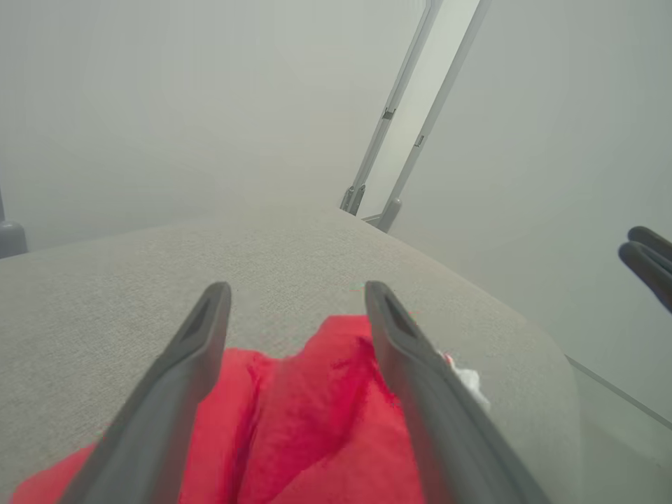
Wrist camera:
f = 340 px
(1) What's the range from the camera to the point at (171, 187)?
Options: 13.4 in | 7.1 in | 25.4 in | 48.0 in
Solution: 25.4 in
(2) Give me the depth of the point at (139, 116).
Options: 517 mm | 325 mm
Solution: 517 mm
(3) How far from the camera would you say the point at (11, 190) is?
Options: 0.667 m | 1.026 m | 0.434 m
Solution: 0.434 m
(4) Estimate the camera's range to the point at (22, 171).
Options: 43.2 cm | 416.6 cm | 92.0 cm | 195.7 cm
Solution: 43.2 cm
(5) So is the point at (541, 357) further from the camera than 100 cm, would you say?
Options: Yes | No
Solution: No
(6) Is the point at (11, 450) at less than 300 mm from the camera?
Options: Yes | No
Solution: Yes
